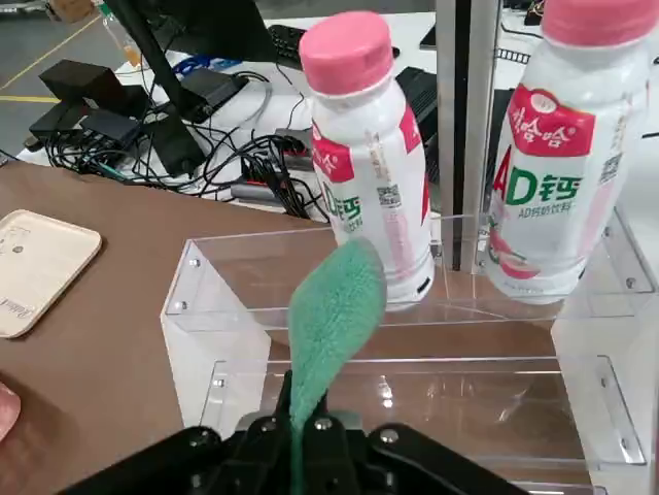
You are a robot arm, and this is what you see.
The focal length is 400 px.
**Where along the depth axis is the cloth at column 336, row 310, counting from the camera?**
5.9 in.

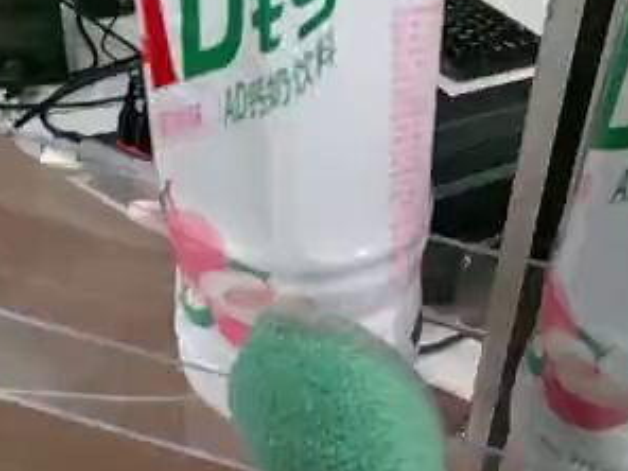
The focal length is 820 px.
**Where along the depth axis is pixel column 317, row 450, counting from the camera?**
5.7 in.

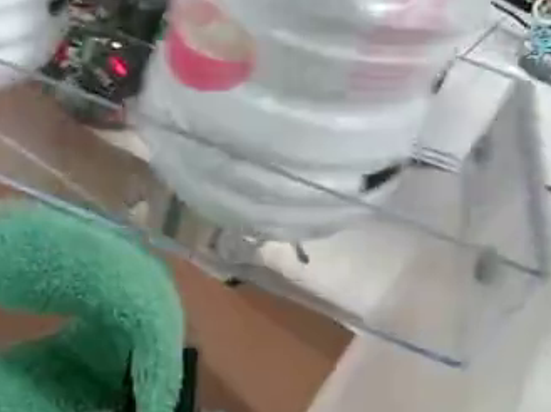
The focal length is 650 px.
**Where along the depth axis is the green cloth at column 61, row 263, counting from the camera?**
5.7 in.

